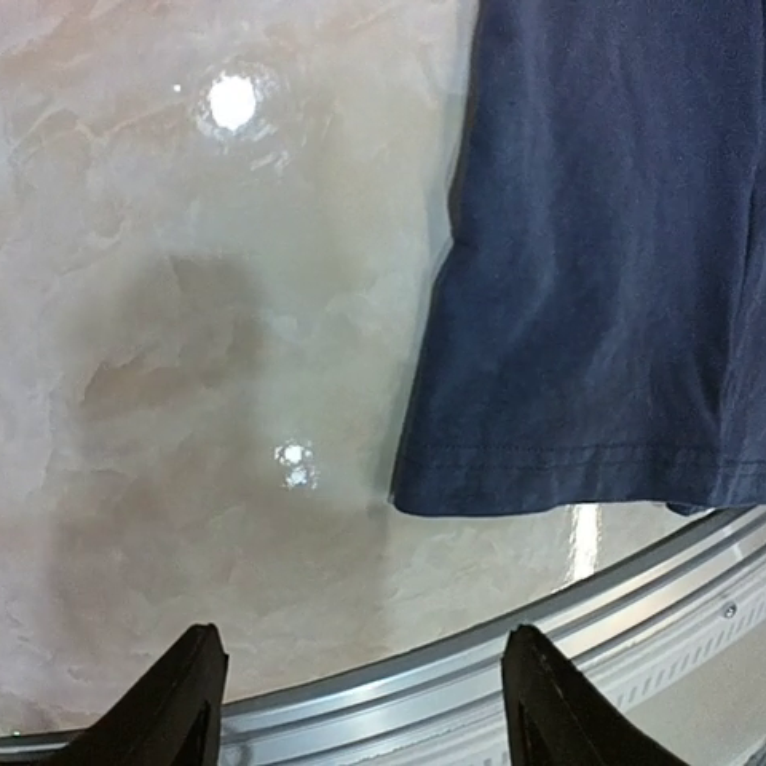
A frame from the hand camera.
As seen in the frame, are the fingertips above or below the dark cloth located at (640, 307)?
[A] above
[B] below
B
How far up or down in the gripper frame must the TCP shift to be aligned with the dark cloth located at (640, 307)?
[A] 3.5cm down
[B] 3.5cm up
B
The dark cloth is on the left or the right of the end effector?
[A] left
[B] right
B
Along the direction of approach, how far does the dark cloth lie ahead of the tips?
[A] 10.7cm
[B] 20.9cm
A
